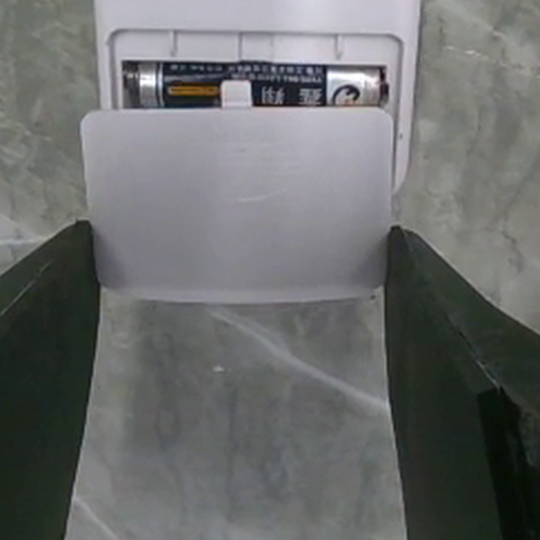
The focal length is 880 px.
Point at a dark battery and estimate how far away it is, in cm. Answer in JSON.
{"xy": [176, 83], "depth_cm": 15.1}
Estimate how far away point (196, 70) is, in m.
0.149
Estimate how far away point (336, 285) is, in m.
0.144
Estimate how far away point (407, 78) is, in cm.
14.8
